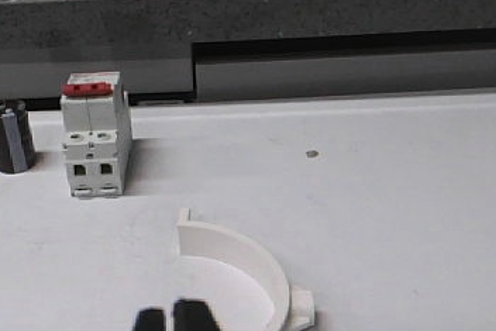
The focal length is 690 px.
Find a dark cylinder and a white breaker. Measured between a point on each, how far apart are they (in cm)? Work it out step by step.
Dark cylinder: pixel (6, 116), depth: about 48.2 cm
White breaker: pixel (93, 100), depth: about 44.6 cm
Offset in the image plane: about 6.5 cm
Depth offset = 48.2 - 44.6 = 3.6 cm
Distance = sqrt(offset in the image plane^2 + depth offset^2) = sqrt(6.5^2 + 3.6^2) = 7.4 cm
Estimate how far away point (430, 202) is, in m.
0.433
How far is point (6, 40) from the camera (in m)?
0.548
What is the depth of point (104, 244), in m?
0.422
